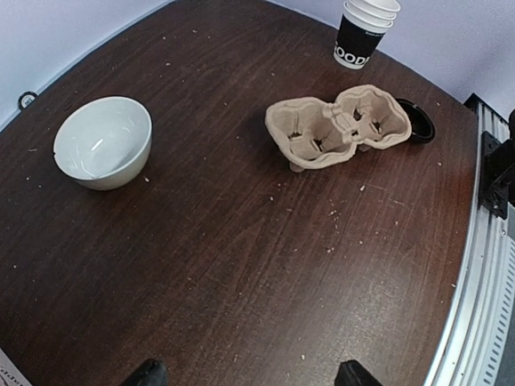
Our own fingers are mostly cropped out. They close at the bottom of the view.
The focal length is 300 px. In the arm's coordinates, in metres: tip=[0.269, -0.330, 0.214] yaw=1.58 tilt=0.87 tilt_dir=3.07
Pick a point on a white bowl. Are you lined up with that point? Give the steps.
White bowl: at (103, 141)
Where the gripper would land if it went straight down: (234, 362)
Offset right in the image: about -0.170 m
Offset up in the image: about 0.240 m
Image right, in the arm's axes = (cos(yaw), sin(yaw)) = (cos(1.58), sin(1.58)) = (-0.009, 1.000)
Image up, in the arm's axes = (-sin(yaw), cos(yaw)) = (-1.000, -0.009)
Move = offset right * image right + offset up * image up = -0.170 * (-0.009, 1.000) + 0.240 * (-1.000, -0.009) = (-0.238, -0.172) m
New position = tip + move = (0.269, -0.330) + (-0.238, -0.172) = (0.031, -0.502) m
Distance to move = sqrt((-0.238)^2 + (-0.172)^2) = 0.294 m
Lined up (within 0.02 m)? 0.294 >= 0.02, so no
